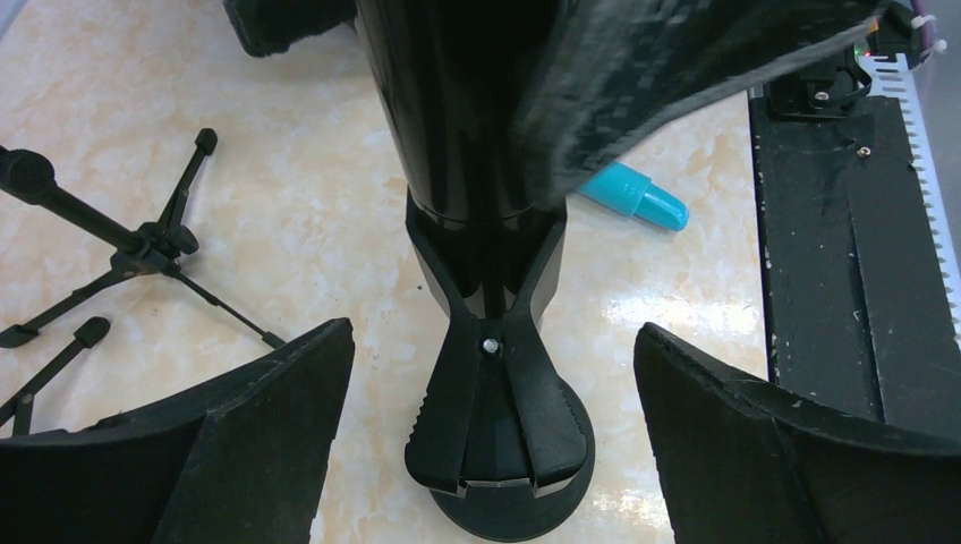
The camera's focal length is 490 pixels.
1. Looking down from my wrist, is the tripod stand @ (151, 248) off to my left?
yes
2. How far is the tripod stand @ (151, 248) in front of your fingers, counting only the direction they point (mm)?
145mm
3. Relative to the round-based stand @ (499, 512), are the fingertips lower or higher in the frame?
higher
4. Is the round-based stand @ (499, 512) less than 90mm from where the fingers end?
no
